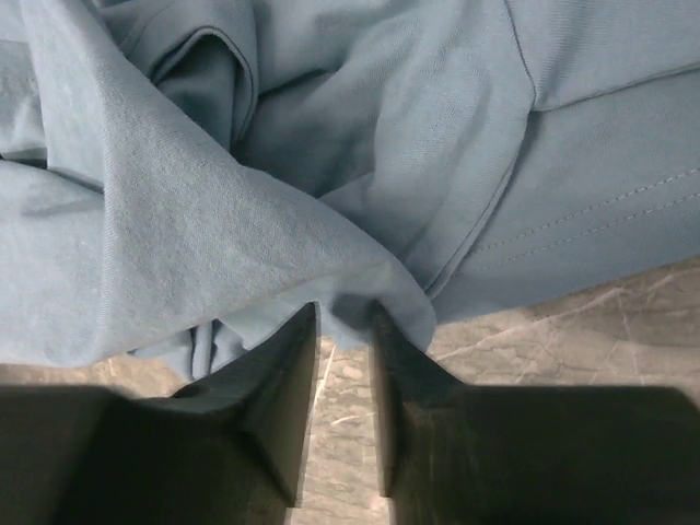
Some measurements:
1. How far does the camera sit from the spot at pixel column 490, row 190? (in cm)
14.6
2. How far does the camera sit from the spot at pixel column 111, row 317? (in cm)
12.8
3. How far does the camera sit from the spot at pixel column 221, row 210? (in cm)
11.9
